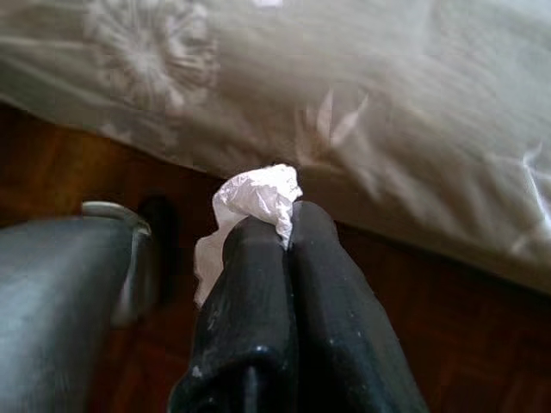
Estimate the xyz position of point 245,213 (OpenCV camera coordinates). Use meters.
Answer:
(-0.007, 0.002, 0.088)

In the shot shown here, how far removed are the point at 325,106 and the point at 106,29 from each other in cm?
16.0

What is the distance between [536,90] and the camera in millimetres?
247

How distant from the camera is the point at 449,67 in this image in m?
0.243

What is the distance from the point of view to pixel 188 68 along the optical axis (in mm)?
245

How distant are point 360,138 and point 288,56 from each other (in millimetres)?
79

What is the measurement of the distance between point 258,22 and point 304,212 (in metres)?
0.190

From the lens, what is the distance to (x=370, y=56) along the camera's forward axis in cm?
24.2

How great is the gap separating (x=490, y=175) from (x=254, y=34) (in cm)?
20.7

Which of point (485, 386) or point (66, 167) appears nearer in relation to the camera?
point (66, 167)

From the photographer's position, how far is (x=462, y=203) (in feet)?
0.901

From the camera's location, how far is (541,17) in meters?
0.241

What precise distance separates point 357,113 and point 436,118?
5.8 cm

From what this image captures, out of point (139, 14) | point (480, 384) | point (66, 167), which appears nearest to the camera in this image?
point (139, 14)

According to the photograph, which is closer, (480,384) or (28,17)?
(28,17)

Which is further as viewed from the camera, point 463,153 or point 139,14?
point 463,153

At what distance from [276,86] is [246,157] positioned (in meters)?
0.068

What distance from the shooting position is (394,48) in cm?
24.1

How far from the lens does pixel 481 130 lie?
25.3cm

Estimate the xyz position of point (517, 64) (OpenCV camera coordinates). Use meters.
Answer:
(0.175, -0.101, 0.244)

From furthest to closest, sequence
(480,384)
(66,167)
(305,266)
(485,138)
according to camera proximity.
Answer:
(480,384), (66,167), (485,138), (305,266)

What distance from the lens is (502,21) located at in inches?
9.45

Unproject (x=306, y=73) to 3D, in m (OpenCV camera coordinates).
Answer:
(0.023, -0.093, 0.243)
